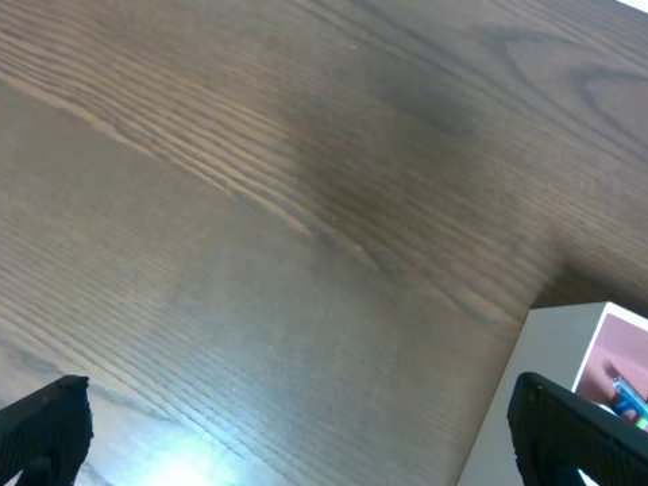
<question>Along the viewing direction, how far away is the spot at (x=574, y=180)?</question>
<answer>Roughly 40.4cm.</answer>
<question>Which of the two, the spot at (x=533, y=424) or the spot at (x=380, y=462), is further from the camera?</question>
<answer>The spot at (x=380, y=462).</answer>
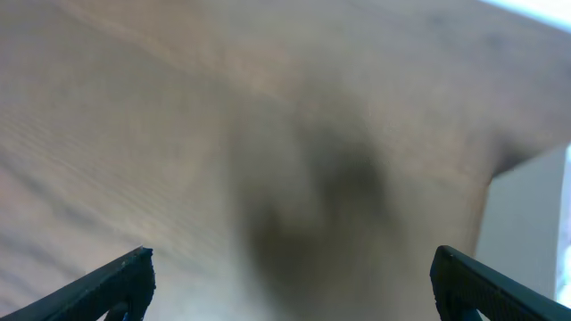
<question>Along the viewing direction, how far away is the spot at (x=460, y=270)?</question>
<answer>Roughly 7.6cm.</answer>
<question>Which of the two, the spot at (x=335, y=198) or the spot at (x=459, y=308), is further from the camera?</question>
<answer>The spot at (x=335, y=198).</answer>
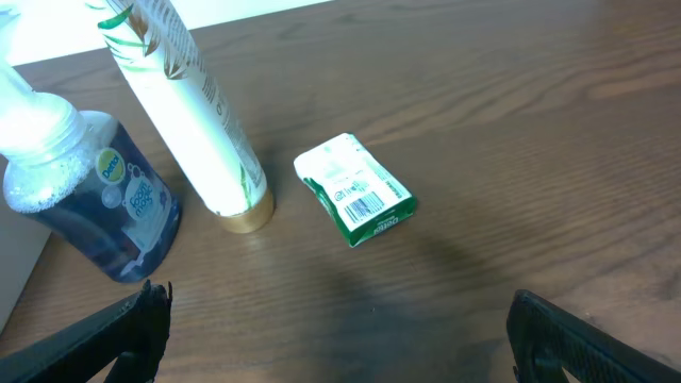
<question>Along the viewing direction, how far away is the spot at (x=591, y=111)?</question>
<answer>Roughly 30.5cm.</answer>
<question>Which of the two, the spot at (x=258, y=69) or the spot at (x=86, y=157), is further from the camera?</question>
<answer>The spot at (x=258, y=69).</answer>
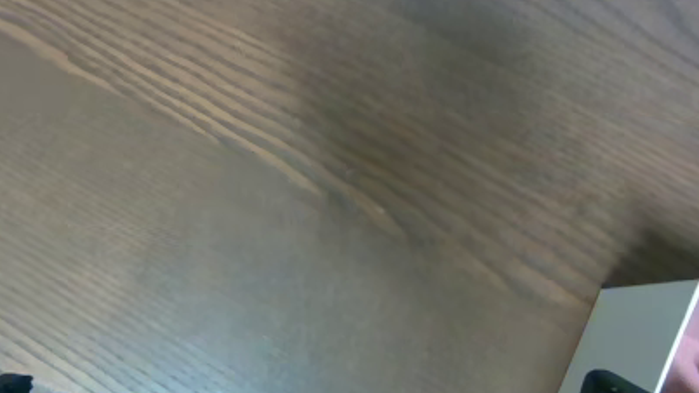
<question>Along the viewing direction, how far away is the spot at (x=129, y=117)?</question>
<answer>Roughly 37.0cm.</answer>
